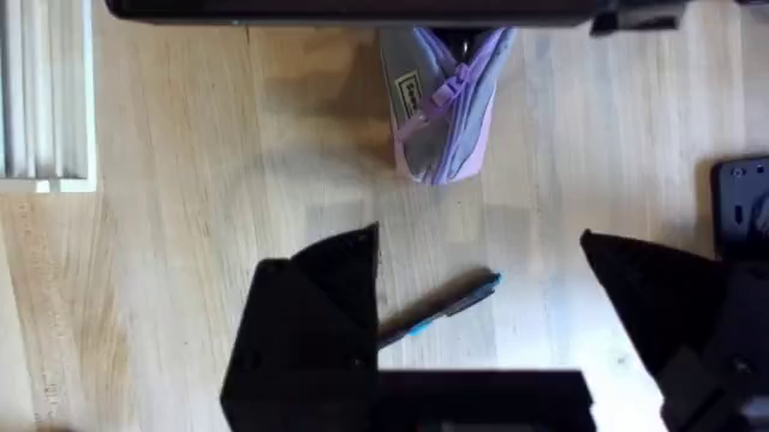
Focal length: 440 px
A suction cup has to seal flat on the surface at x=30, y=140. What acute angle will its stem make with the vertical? 82 deg
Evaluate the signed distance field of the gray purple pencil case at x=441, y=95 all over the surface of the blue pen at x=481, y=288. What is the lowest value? 0.09 metres
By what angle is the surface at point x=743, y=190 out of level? 4 deg
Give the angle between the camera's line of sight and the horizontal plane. 86 deg
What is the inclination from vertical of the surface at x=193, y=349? 90 deg
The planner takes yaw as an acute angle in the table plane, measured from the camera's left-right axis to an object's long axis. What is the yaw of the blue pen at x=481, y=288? 27 deg
